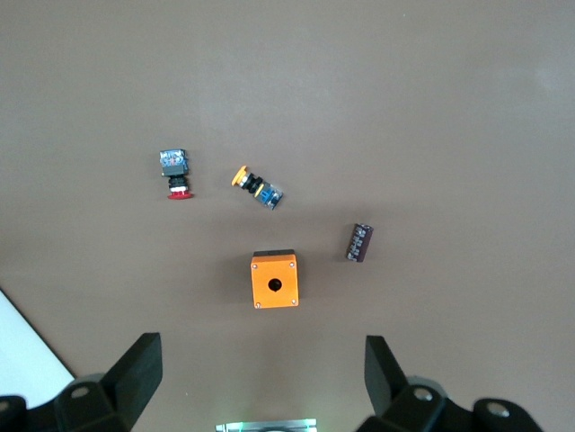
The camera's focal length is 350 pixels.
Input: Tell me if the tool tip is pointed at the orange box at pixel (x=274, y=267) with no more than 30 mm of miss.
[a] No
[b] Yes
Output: [a]
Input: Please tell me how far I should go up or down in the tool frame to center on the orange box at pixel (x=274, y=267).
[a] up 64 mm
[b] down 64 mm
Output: [b]
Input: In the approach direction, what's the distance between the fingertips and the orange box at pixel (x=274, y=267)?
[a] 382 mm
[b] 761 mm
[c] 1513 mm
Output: [a]
